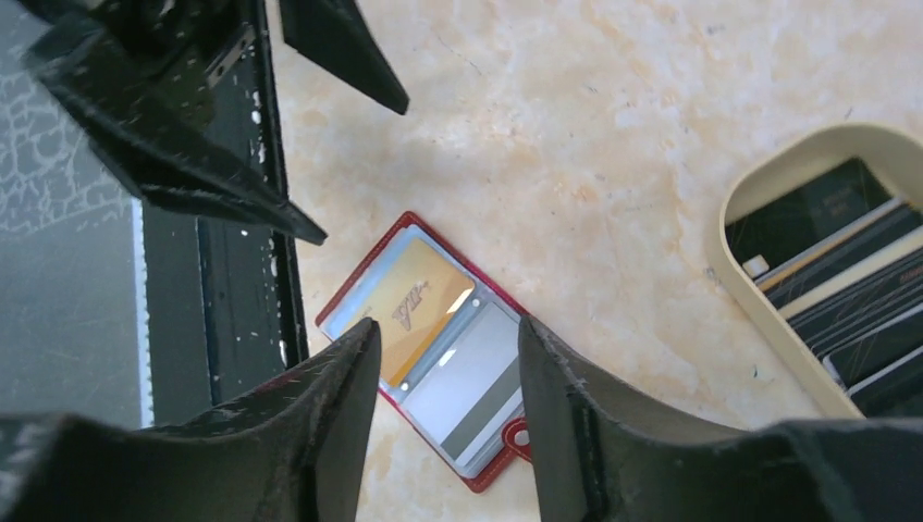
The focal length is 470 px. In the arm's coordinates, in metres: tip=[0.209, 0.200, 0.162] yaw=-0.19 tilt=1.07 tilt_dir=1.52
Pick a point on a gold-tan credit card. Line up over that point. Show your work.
Gold-tan credit card: at (421, 293)
Going straight down, the gripper lands at: (510, 341)
Error right in the picture ≈ -0.056 m
Error up in the picture ≈ 0.031 m
Picture right, in the arm's axes = (cos(yaw), sin(yaw)) = (cos(-0.19), sin(-0.19)) = (0.982, -0.189)
Picture up, in the arm's axes = (-sin(yaw), cos(yaw)) = (0.189, 0.982)
Move = error right * picture right + error up * picture up = -0.056 * (0.982, -0.189) + 0.031 * (0.189, 0.982) = (-0.049, 0.041) m
Goal = tip + move = (0.209, 0.200) + (-0.049, 0.041) = (0.160, 0.241) m
Distance to move = sqrt((-0.049)^2 + 0.041^2) = 0.064 m
Lined up already (within 0.02 m)? 0.064 >= 0.02, so no
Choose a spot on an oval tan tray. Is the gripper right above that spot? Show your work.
Oval tan tray: at (889, 151)
Going straight down, the gripper lands at: (510, 341)
Error right in the picture ≈ 0.194 m
Error up in the picture ≈ 0.091 m
Picture right, in the arm's axes = (cos(yaw), sin(yaw)) = (cos(-0.19), sin(-0.19)) = (0.982, -0.189)
Picture up, in the arm's axes = (-sin(yaw), cos(yaw)) = (0.189, 0.982)
Move = error right * picture right + error up * picture up = 0.194 * (0.982, -0.189) + 0.091 * (0.189, 0.982) = (0.208, 0.053) m
Goal = tip + move = (0.209, 0.200) + (0.208, 0.053) = (0.417, 0.253) m
Distance to move = sqrt(0.208^2 + 0.053^2) = 0.215 m
Lined up (within 0.02 m)? 0.215 >= 0.02, so no
